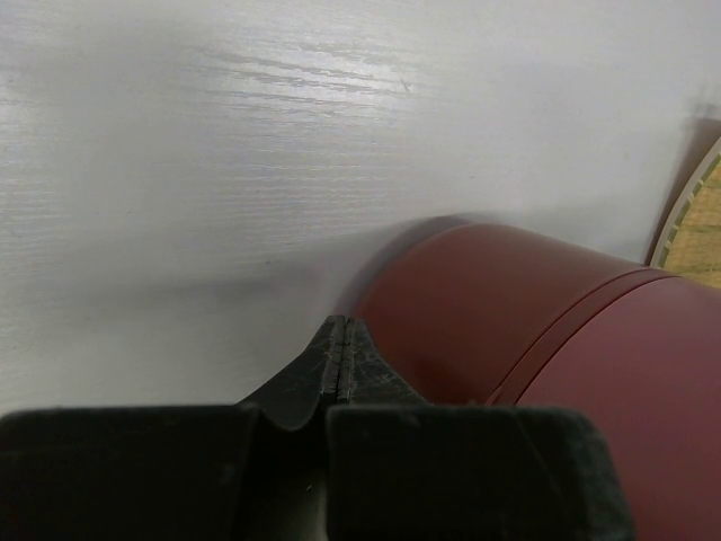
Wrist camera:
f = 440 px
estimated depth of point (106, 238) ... 144 mm
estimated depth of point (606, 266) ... 148 mm
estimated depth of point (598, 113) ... 244 mm
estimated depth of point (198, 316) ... 168 mm
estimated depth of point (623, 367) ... 117 mm
